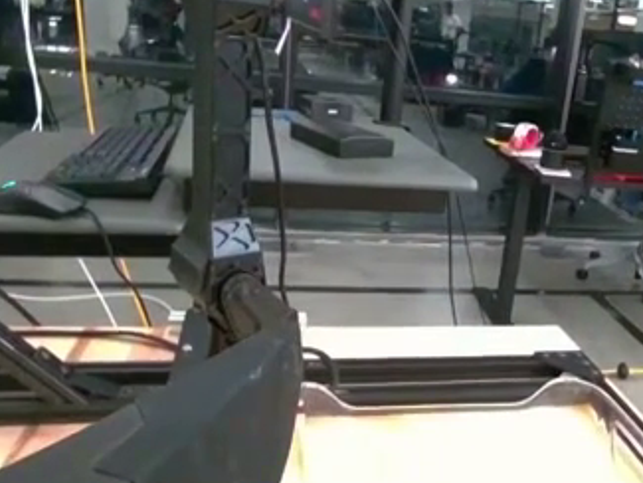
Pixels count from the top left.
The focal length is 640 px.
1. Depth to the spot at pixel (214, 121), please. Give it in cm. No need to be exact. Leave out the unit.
54
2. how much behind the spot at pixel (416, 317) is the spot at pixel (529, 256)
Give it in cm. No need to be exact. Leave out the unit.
75
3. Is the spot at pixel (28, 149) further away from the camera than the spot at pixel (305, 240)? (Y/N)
N
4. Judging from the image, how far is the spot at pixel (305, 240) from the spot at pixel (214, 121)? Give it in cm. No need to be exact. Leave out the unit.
290
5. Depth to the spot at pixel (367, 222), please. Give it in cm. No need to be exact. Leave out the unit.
356
